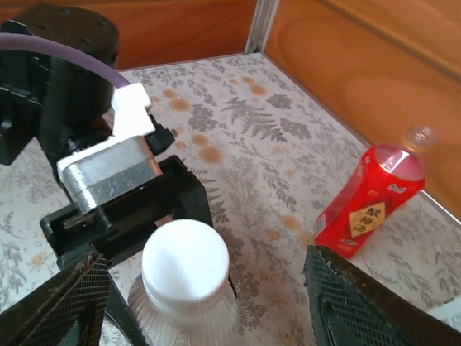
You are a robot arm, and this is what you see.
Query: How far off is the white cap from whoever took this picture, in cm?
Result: 14.0 centimetres, roughly.
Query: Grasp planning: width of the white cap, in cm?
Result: Around 3.7 centimetres across.
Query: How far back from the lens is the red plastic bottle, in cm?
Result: It's 34.2 centimetres away.
